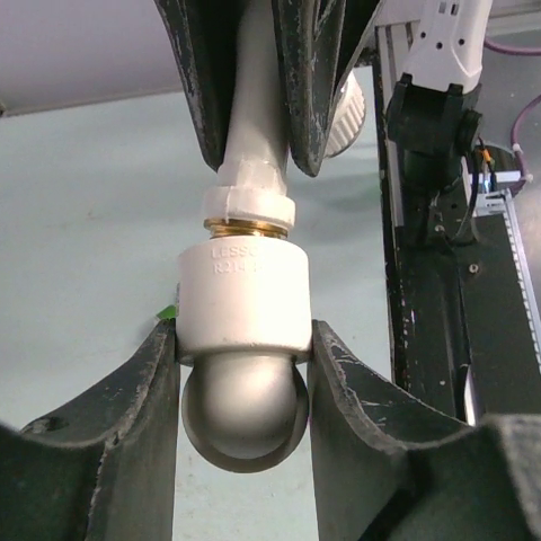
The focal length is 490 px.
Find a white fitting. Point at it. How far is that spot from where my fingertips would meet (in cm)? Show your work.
Where the fingertips would meet: at (251, 329), depth ≈ 14.9 cm
White fitting: at (244, 273), depth ≈ 11.9 cm
Ahead = object depth - fingertip depth = 11.9 - 14.9 = -3.0 cm
Right of the fingertips ≈ -0.1 cm
Down from the fingertips ≈ -1.7 cm
Distance = sqrt(ahead^2 + right^2 + down^2) = sqrt((-3.0)^2 + (-0.1)^2 + (-1.7)^2) = 3.4 cm
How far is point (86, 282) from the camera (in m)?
0.622
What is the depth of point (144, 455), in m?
0.082
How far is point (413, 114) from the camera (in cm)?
46.6
